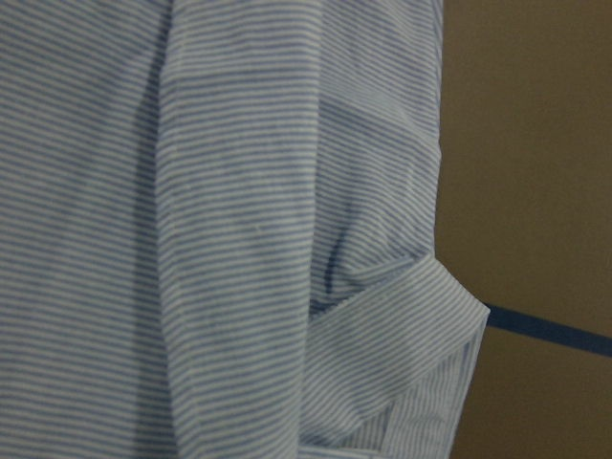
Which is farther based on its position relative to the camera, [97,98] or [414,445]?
[414,445]

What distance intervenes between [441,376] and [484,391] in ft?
0.096

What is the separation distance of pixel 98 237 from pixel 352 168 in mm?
97

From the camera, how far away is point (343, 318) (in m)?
0.173

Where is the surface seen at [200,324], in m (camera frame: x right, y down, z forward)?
(-0.033, 0.030, 0.138)

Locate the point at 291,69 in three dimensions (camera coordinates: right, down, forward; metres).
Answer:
(-0.006, -0.056, 0.156)

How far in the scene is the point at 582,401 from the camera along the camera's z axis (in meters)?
0.224

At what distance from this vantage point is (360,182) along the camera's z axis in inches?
7.12

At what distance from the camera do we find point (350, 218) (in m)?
0.178

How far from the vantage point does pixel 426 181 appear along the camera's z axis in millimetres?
192

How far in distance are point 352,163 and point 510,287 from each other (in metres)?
0.099

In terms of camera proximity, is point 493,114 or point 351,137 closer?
point 351,137

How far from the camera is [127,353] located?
0.465 feet

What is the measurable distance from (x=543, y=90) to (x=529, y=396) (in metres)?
0.150

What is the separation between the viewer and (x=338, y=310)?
6.70 inches

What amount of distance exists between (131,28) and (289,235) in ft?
0.279

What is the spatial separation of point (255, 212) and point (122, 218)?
43 mm

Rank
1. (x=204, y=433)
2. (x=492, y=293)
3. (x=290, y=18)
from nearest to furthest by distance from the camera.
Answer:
(x=204, y=433) < (x=290, y=18) < (x=492, y=293)

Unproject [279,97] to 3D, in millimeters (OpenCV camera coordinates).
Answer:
(-10, -46, 155)

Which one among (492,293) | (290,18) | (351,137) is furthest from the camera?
(492,293)

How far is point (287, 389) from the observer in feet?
0.467

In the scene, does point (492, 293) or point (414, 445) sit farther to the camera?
point (492, 293)

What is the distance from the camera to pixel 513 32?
0.215m
